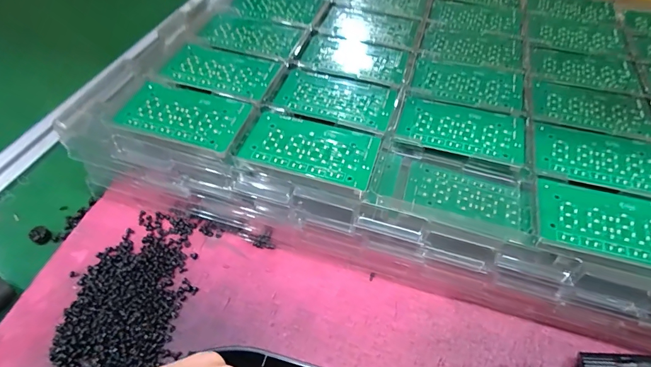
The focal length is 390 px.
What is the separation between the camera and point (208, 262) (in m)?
0.327

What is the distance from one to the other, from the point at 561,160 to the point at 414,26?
0.225m

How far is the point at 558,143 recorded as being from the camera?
334mm

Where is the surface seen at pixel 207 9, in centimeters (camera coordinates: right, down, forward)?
(-14.0, -20.5, 45.9)

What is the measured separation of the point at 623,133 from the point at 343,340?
0.304 metres

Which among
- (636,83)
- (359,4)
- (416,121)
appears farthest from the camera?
(359,4)

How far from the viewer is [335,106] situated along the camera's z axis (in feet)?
1.155

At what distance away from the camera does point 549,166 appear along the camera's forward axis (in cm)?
31.8

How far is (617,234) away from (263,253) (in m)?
0.270

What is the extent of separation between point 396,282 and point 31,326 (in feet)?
0.926

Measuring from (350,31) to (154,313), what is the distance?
34.2 centimetres

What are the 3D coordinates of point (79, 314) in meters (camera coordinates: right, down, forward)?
(-0.181, 0.097, 0.286)

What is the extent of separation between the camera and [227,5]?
458 millimetres

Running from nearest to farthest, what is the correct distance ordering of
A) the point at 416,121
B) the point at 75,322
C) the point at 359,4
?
the point at 75,322 < the point at 416,121 < the point at 359,4

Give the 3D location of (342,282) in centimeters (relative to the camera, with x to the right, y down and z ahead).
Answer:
(1.4, 8.1, 31.9)

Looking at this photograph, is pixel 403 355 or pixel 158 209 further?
pixel 158 209

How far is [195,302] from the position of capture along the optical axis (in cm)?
30.3

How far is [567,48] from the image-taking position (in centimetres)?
43.1

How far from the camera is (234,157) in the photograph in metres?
0.305

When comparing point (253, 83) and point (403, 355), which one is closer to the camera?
point (403, 355)

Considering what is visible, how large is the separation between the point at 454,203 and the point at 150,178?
0.831 ft

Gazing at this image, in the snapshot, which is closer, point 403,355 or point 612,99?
point 403,355

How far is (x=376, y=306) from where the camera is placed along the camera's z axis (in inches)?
12.08
